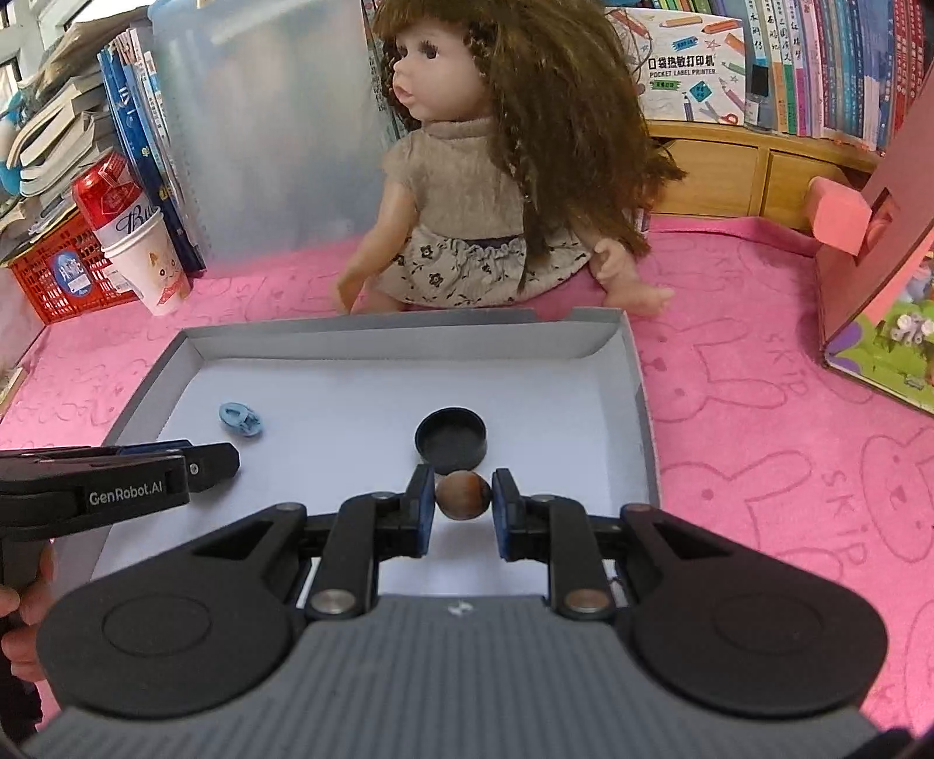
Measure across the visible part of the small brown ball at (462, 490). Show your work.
Physical span ~ 1.6 cm
Edges: (462, 470), (462, 520)
Span in the image = 520 - 470 = 50 px
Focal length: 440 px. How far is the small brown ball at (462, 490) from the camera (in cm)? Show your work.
Distance = focal length * physical span / span in the image = 440 * 1.6 / 50 = 14.1 cm
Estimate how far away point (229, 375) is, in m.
0.27
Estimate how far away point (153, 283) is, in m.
0.35
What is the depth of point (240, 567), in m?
0.06
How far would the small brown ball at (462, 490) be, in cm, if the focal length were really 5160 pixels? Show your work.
Distance = focal length * physical span / span in the image = 5160 * 1.6 / 50 = 165.1 cm
